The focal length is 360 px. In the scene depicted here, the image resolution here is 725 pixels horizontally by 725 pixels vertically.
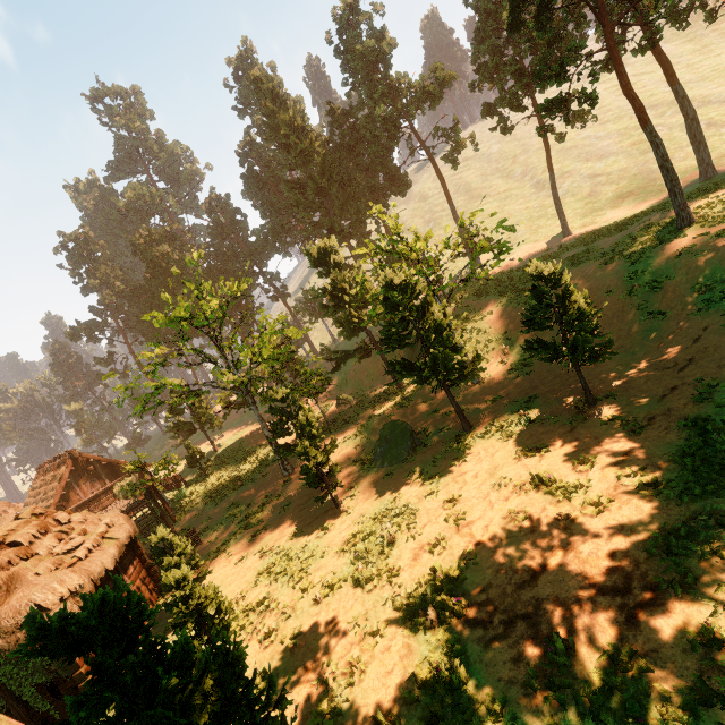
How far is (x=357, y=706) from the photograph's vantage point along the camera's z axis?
26.8 ft

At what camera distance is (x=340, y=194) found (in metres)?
44.8

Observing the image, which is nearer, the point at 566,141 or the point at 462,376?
the point at 462,376

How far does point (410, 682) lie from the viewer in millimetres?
8078

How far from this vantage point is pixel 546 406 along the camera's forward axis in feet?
53.6

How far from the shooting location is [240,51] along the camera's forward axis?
51.1 metres

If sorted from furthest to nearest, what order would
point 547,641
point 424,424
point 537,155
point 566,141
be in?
point 537,155 > point 566,141 > point 424,424 > point 547,641

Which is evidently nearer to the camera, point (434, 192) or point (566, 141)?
point (566, 141)

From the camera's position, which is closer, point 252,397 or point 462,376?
point 462,376

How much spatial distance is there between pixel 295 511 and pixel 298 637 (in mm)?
8537

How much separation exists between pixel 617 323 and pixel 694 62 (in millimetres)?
64317

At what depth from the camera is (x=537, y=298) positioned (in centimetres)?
1490

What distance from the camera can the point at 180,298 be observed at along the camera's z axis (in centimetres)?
1992

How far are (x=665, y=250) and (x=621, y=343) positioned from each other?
19.7 feet

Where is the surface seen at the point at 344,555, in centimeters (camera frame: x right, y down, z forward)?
(-65, 718, 1348)

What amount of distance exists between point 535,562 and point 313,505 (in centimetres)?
1202

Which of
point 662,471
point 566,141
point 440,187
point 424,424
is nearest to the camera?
point 662,471

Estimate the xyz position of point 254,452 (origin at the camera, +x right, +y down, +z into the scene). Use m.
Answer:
(-9.82, 8.18, 32.91)

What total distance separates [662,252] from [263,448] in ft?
104

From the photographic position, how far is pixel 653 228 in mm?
22672

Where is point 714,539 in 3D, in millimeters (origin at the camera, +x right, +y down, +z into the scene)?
(7383, 3721, 7609)

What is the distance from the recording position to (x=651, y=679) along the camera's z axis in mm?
6062

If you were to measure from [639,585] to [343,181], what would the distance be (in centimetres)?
4637
